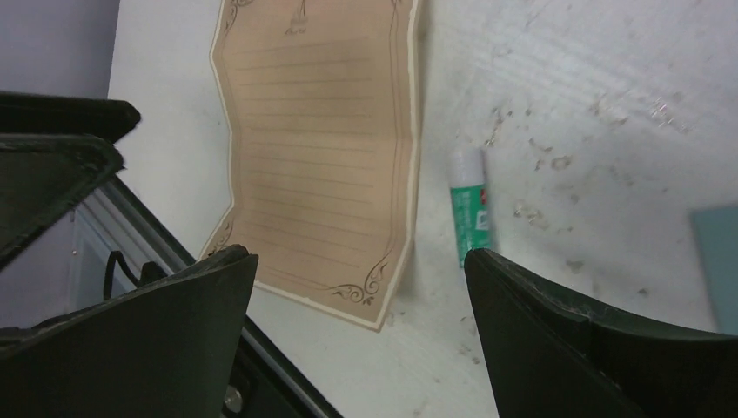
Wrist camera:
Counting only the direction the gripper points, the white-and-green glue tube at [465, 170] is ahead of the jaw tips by seventy-two millimetres.
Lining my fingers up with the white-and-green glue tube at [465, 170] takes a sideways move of fifty-nine millimetres right.
